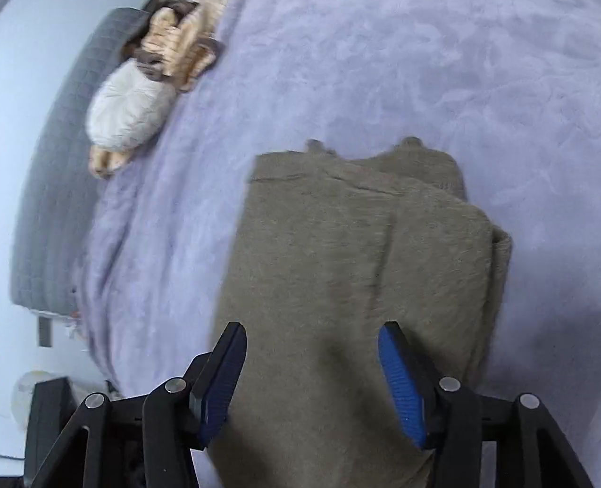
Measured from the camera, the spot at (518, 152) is 11.7 cm away.
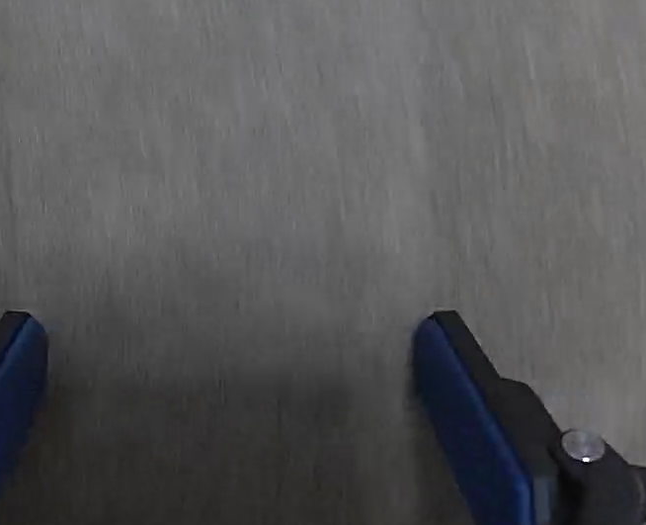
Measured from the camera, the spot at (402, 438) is 11.4 cm away.
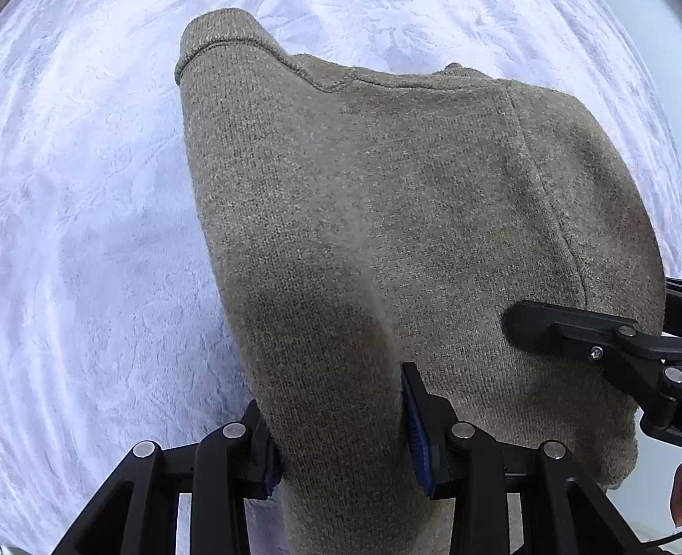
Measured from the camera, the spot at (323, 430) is 7.8 cm away.
